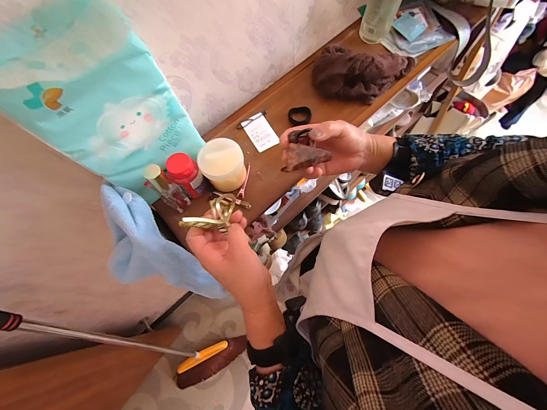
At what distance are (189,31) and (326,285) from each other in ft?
1.465

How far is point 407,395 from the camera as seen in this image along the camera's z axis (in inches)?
5.49

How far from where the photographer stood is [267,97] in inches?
21.50

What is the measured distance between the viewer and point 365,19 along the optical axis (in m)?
0.553

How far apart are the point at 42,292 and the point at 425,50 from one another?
1078 millimetres

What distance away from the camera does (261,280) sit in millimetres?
297

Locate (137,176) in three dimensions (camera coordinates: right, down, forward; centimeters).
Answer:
(-23.2, -4.9, 40.7)

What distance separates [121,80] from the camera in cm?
29.4

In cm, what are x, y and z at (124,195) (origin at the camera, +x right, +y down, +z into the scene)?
(-24.3, -1.6, 38.9)

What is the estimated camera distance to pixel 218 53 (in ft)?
1.514

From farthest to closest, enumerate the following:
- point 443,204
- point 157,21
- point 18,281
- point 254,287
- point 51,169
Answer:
point 18,281
point 51,169
point 157,21
point 254,287
point 443,204

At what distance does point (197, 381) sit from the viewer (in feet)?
3.845

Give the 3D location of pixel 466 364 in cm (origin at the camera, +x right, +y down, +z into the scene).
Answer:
(10.4, 8.6, 12.8)

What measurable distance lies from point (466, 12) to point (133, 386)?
5.796 ft

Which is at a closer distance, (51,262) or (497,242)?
(497,242)

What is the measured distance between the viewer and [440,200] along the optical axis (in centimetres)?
24.2

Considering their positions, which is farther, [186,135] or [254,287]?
[186,135]

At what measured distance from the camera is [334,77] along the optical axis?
0.493 meters

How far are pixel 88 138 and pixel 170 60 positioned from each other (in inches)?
7.85

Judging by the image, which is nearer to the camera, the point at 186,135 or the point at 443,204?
the point at 443,204

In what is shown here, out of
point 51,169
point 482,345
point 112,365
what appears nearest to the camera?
point 482,345

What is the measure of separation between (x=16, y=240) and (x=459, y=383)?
645 millimetres

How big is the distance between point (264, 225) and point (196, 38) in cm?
40.0
